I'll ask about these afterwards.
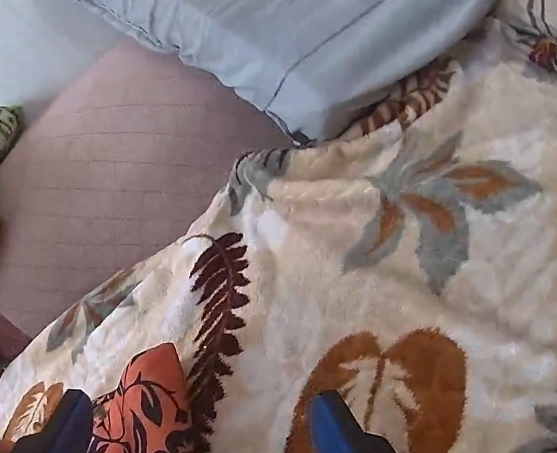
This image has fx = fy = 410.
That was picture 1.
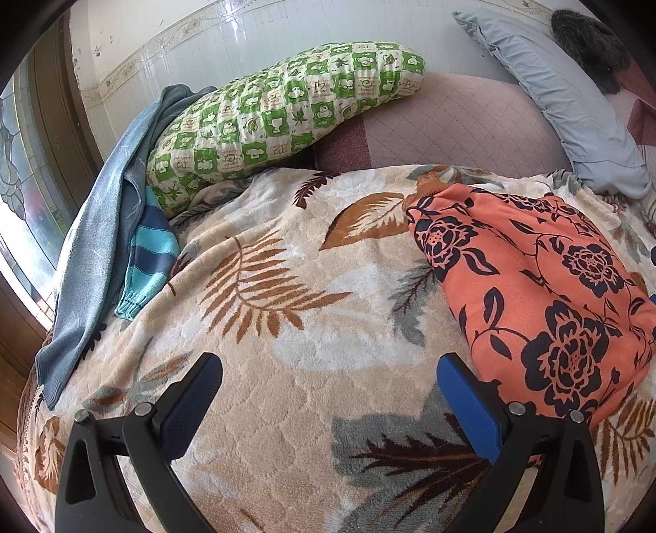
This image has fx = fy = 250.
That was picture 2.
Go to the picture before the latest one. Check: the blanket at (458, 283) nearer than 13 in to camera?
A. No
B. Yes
B.

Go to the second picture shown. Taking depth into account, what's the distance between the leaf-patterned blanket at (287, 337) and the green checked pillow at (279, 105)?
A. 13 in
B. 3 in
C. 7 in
A.

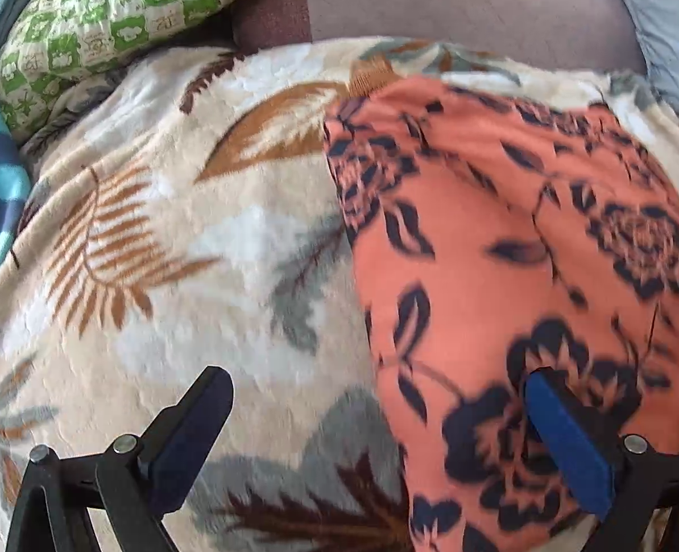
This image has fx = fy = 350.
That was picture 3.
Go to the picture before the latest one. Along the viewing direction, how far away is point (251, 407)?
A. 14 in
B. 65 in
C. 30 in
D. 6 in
D.

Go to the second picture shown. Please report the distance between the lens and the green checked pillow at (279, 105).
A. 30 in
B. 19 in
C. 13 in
C.

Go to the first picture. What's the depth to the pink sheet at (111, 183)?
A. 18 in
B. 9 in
A.

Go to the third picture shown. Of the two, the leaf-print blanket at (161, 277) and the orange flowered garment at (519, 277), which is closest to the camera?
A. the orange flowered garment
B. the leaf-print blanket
A.

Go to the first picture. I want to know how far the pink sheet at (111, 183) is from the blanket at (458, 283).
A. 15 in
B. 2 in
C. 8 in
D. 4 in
A.

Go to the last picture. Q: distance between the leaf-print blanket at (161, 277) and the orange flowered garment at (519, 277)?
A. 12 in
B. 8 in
B.

